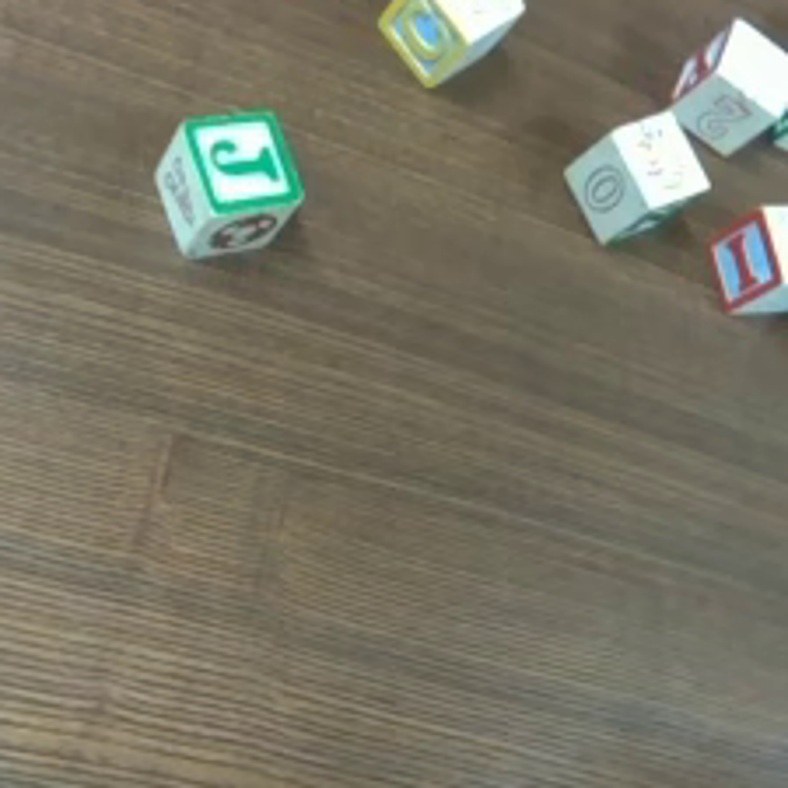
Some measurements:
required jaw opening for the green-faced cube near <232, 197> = 4.0 centimeters
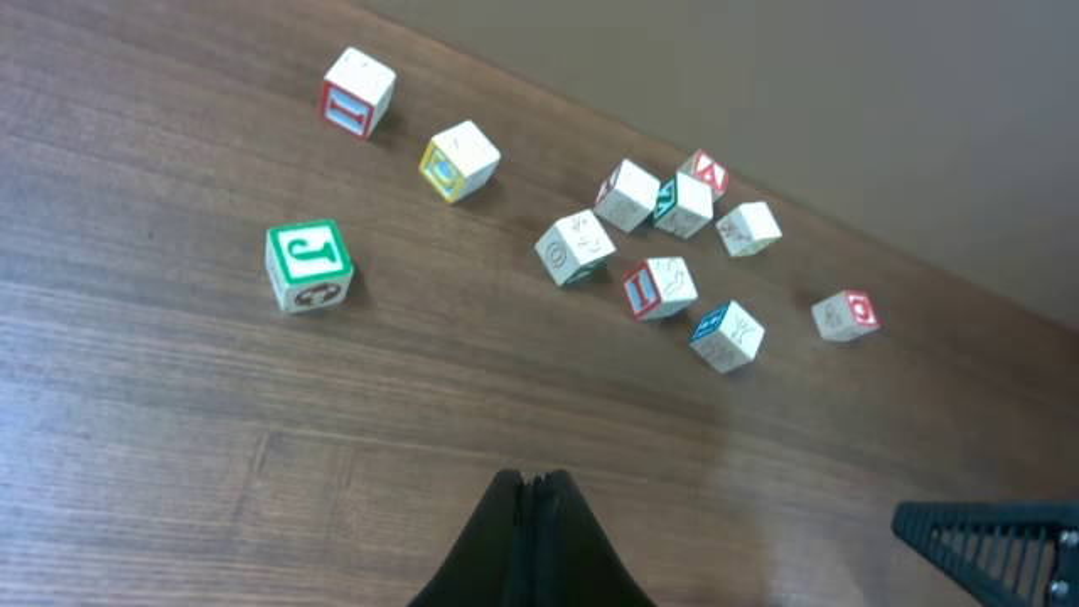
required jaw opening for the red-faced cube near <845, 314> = 4.0 centimeters
